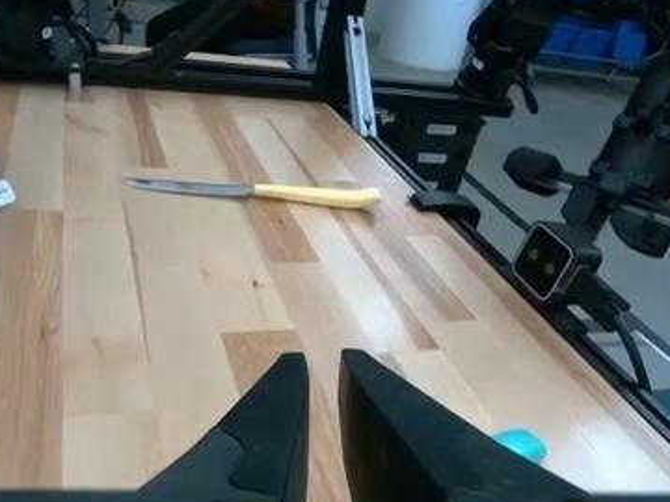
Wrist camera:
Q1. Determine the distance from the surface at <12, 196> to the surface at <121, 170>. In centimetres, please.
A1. It's about 13.6 centimetres.

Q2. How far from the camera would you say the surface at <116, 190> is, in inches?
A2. Its depth is about 18.4 inches.

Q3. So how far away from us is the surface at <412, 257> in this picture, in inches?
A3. Roughly 18.8 inches from the viewpoint.

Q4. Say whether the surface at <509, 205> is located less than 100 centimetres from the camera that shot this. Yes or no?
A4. No.

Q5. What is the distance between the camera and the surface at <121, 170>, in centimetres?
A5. Looks like 50.0 centimetres.

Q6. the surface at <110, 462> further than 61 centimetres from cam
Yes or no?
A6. No.

